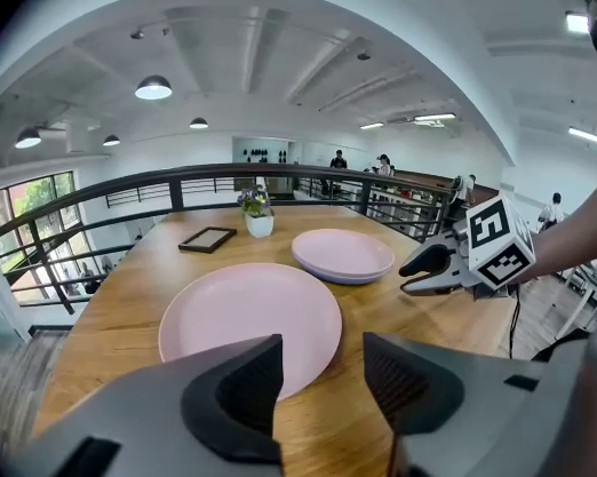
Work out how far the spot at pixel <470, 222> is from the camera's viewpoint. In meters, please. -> 0.159 meters.
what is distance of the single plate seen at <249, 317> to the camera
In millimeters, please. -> 245 millimeters.
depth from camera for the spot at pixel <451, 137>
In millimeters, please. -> 3401 millimeters.
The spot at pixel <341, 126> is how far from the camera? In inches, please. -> 217.3 inches.
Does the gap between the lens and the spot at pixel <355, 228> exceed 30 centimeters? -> Yes.
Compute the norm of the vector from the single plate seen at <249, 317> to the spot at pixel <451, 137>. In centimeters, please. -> 609.8 centimeters.
